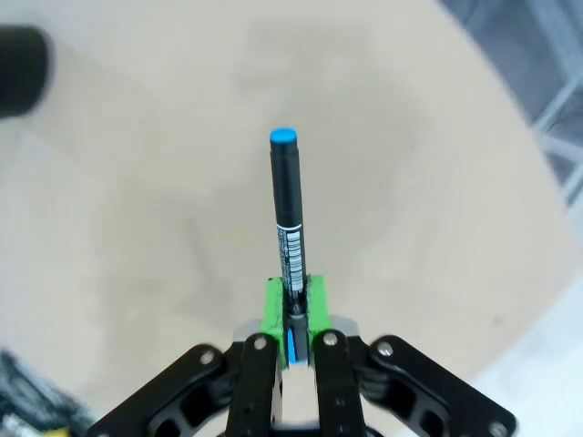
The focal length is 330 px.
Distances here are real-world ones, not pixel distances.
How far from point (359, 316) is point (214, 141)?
198 millimetres

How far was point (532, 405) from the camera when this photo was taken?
0.739 metres

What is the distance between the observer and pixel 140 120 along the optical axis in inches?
8.31

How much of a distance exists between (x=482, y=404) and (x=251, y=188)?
0.661ft

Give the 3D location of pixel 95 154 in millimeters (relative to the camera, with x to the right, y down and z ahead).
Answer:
(-150, -54, 218)

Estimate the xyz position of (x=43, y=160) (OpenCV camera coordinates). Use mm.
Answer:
(-206, -53, 215)

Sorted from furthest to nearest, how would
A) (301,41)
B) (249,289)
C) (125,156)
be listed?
(249,289) → (125,156) → (301,41)

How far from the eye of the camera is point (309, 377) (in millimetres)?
322

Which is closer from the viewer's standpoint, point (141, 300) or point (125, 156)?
point (125, 156)

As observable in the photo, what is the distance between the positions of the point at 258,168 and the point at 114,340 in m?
0.235

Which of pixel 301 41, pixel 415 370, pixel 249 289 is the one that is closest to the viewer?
pixel 415 370

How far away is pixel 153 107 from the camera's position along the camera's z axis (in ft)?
0.683

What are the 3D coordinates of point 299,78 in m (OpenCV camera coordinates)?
(0.005, -0.098, 0.207)

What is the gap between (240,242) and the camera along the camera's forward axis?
0.839 ft

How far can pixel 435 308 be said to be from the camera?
0.298 meters

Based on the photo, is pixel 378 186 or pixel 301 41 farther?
pixel 378 186

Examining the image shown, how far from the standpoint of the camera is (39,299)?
271 mm

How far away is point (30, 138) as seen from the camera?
8.10 inches

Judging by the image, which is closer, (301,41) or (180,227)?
(301,41)

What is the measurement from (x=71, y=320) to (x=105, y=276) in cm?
8.5

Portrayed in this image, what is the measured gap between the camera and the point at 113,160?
221 mm

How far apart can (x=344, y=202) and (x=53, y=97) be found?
0.803 feet

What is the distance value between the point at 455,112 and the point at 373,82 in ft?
0.229
